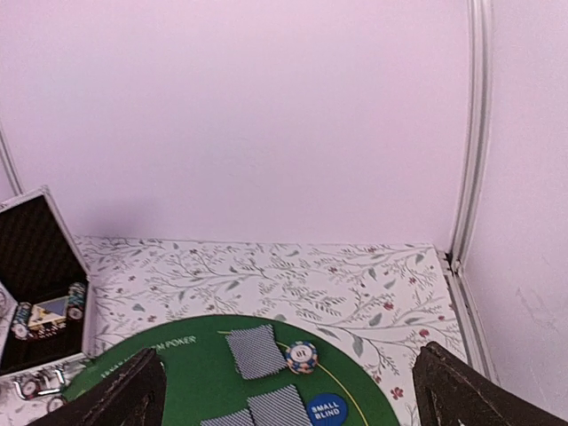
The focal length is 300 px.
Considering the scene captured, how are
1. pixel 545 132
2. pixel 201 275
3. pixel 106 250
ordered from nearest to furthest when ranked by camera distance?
pixel 545 132
pixel 201 275
pixel 106 250

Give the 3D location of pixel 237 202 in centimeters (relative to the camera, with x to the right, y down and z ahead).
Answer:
(-9.4, -1.7, 58.9)

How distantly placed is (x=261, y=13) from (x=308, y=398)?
544 millimetres

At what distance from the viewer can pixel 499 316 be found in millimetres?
351

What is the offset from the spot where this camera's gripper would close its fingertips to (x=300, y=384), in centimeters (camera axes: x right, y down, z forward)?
(1.7, 16.4, 24.4)

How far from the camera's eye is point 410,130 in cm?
45.6

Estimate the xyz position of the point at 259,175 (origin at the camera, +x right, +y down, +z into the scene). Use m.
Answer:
(-0.047, -0.066, 0.549)

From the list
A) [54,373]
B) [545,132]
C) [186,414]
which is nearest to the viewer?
[545,132]

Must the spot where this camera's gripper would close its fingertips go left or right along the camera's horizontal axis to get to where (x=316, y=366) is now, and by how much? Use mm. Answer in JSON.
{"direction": "right", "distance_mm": 39}

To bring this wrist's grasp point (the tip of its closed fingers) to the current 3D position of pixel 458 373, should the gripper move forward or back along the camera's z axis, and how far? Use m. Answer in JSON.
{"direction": "back", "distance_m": 0.025}

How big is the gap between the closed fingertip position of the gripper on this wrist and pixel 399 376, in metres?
0.314

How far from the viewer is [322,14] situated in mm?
390

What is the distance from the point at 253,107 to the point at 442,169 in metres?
0.341

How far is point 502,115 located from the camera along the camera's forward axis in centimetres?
34.4

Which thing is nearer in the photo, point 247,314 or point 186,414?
point 186,414

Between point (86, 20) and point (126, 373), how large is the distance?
0.672 m

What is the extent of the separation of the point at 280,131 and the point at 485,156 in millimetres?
349

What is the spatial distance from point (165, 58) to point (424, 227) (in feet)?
1.878

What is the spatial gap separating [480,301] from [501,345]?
0.369 feet

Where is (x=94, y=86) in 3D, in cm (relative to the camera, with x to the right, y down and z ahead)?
(-40.0, -26.2, 51.1)

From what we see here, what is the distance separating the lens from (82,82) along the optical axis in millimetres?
510

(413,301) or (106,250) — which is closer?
(413,301)

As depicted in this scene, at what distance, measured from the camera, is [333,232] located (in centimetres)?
58.2

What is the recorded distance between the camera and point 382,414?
284 mm

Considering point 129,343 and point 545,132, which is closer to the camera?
point 545,132

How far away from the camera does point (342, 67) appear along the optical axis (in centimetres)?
42.8

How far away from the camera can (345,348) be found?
1.244 feet
